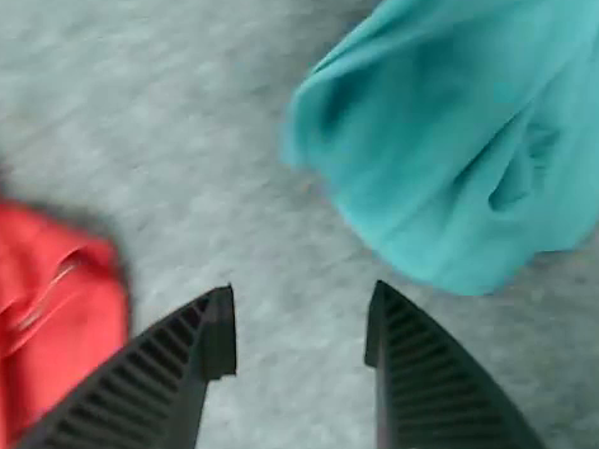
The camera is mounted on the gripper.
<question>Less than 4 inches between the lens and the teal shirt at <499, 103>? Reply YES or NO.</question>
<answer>NO</answer>
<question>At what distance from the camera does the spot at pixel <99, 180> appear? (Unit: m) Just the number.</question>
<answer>0.218</answer>
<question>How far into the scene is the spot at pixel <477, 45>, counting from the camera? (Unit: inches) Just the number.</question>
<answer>7.4</answer>
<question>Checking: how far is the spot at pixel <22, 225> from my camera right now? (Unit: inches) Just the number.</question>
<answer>8.3</answer>
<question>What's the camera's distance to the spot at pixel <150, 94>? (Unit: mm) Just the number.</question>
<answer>214</answer>
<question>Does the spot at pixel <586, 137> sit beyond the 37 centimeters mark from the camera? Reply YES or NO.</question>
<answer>NO</answer>
